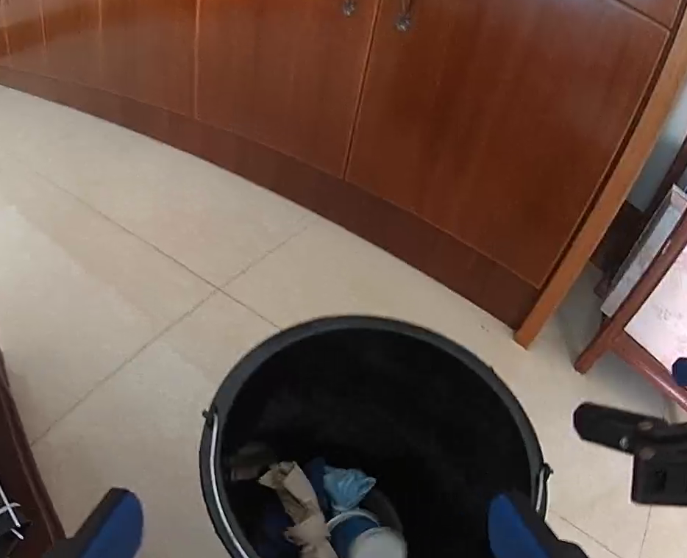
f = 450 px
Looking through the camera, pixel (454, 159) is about 65.3 cm away.
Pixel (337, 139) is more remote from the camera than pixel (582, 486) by 20.6 cm.
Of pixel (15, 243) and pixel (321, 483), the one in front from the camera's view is pixel (321, 483).
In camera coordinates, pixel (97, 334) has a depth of 59.0 cm.
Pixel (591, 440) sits 17.5 cm from the camera.
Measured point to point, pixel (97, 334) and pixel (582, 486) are 76.0 cm apart.
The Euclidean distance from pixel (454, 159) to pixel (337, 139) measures 21.1 cm.
